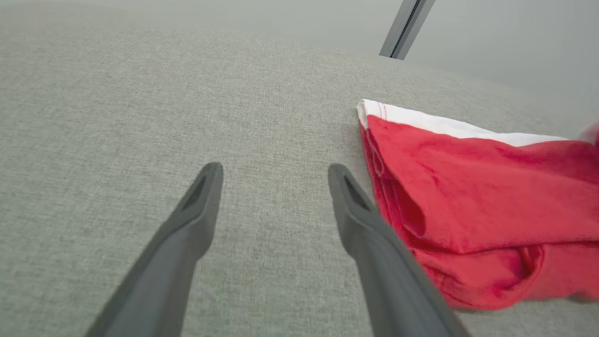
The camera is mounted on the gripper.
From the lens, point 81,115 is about 173 mm away.
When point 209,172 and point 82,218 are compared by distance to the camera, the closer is point 209,172.
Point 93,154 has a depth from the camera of 156 mm.
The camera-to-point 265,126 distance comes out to 202 mm.
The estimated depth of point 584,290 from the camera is 161 mm.
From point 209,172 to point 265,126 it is 113 mm.
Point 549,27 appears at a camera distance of 613 mm.
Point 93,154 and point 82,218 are 43 mm apart.
